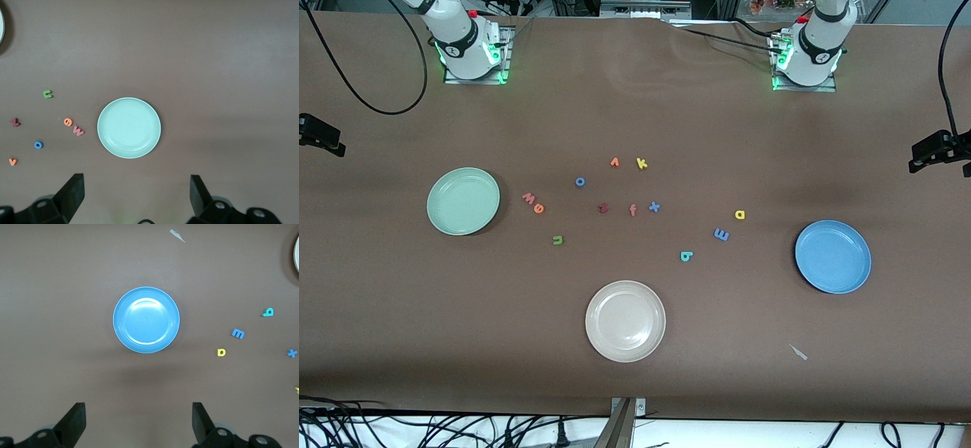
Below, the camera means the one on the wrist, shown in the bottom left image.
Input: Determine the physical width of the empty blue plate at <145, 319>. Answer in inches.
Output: 7.8 in
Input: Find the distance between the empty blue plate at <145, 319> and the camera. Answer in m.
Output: 0.552 m
